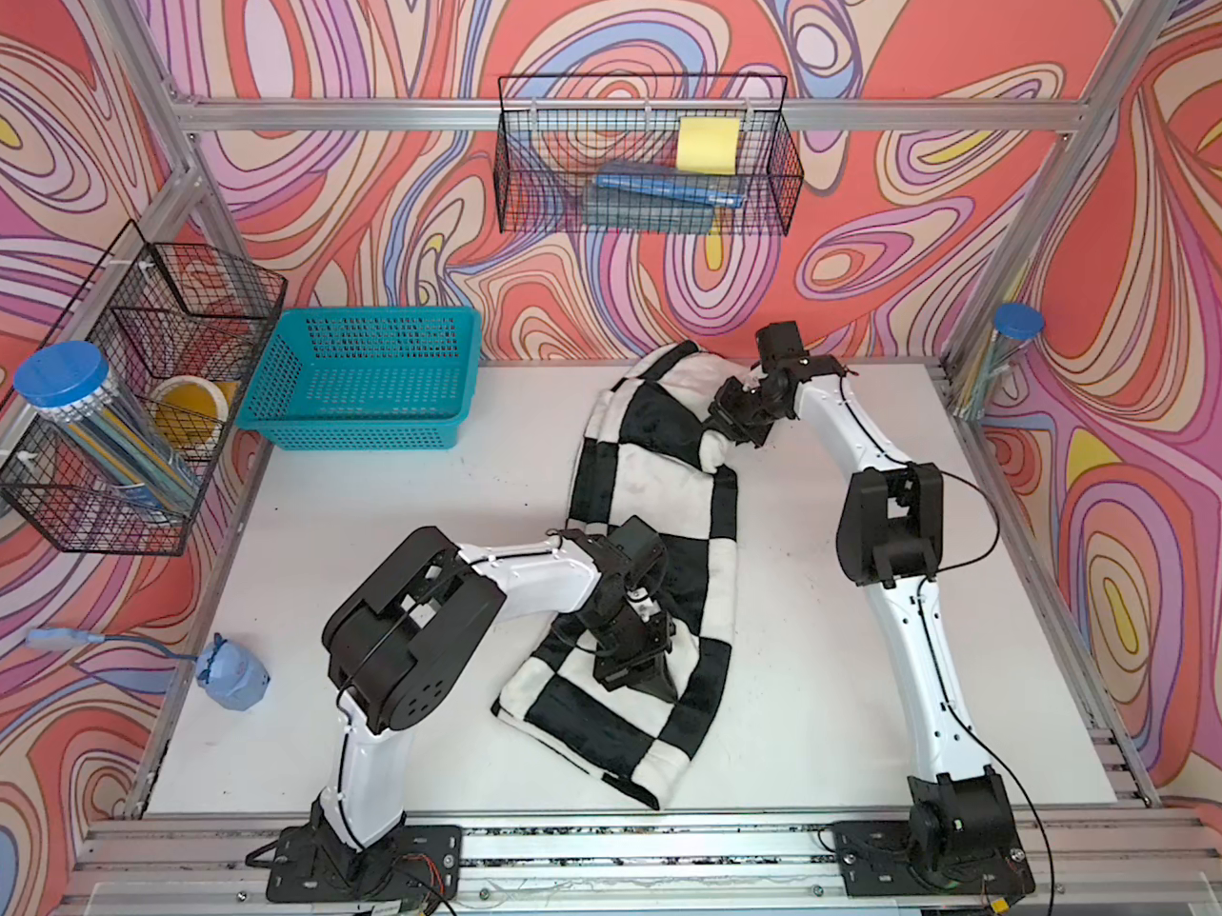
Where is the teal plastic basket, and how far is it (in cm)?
(329, 380), 120.2 cm
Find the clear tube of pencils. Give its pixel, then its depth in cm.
(1015, 325), 102.0 cm
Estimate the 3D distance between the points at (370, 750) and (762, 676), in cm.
52.1
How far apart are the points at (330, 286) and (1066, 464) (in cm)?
114.1
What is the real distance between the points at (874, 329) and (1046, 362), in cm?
27.5
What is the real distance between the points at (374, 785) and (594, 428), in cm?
64.4
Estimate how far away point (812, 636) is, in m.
0.93
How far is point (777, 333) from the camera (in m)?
0.96
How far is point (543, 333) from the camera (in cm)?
122.2
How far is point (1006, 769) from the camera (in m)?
0.69
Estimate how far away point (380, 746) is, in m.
0.53
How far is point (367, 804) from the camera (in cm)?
59.7
